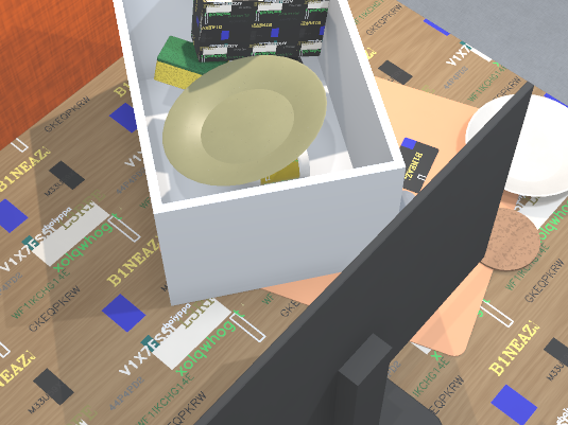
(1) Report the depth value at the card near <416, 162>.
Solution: The card near <416, 162> appears at a camera distance of 1.55 m.
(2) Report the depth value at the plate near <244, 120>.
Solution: The plate near <244, 120> appears at a camera distance of 1.42 m.
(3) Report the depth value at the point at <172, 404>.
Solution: The point at <172, 404> appears at a camera distance of 1.35 m.
